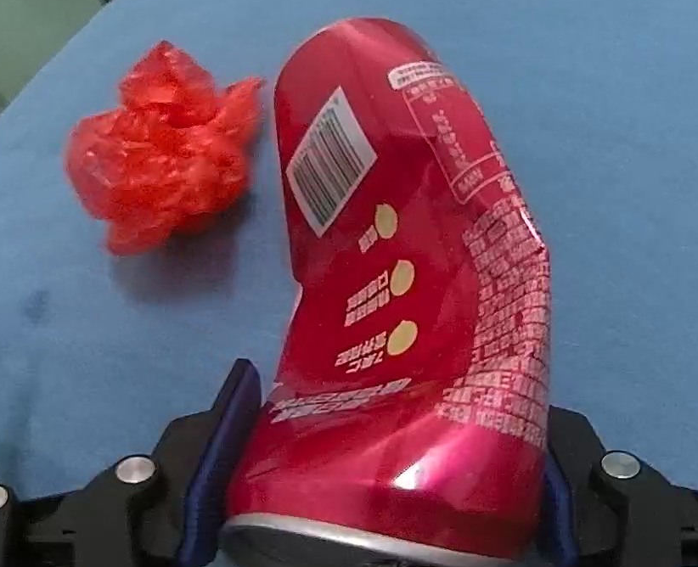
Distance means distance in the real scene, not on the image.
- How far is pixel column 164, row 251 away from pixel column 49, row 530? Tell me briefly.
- Approximately 14 centimeters.
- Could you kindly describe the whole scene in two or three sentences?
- A crushed red drink can with a barcode and pale printed text sits between the two dark jaws of a gripper. To its left is a crumpled orange-red item that looks like thin plastic. Both are seen against a blue surface.
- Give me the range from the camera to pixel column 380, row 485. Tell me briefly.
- Looks like 7 centimeters.
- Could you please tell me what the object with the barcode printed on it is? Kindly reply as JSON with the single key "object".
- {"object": "crushed drink can"}
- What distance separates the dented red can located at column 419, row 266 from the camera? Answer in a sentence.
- It's 11 centimeters away.
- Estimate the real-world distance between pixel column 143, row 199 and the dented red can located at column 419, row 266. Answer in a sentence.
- It's about 10 centimeters.
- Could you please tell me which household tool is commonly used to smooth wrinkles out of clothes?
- A clothes iron
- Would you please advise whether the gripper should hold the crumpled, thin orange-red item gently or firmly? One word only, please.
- Gently
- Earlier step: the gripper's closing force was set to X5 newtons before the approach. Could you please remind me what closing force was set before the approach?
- X5 newtons
